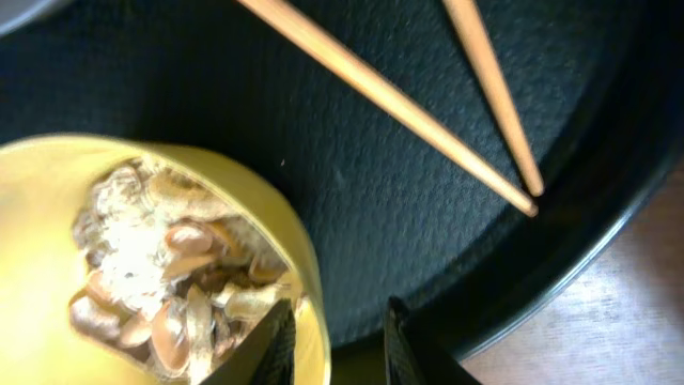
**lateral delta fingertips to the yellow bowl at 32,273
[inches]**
left 4.4 inches

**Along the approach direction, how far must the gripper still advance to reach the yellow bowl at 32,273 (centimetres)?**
about 2.7 centimetres

